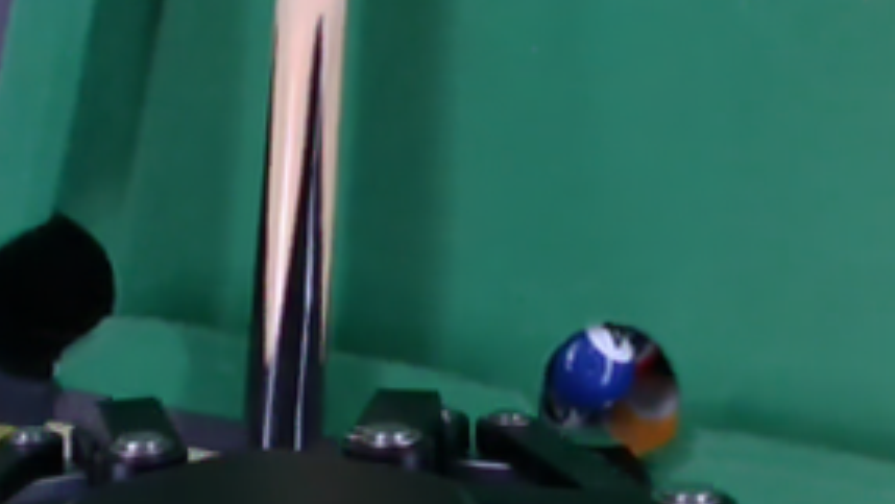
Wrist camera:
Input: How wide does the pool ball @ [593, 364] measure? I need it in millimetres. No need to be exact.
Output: 21 millimeters
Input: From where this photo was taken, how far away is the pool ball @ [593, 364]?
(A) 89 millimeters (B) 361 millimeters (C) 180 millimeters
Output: (B)
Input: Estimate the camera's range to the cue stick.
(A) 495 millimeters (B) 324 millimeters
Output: (B)
